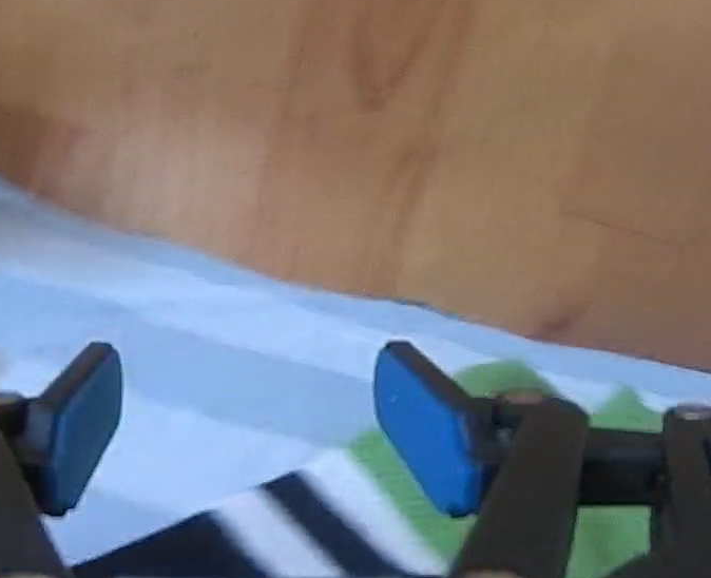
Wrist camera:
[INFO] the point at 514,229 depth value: 459 mm
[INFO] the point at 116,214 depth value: 441 mm
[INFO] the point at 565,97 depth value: 429 mm
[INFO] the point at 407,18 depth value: 406 mm
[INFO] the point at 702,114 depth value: 437 mm
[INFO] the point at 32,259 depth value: 364 mm
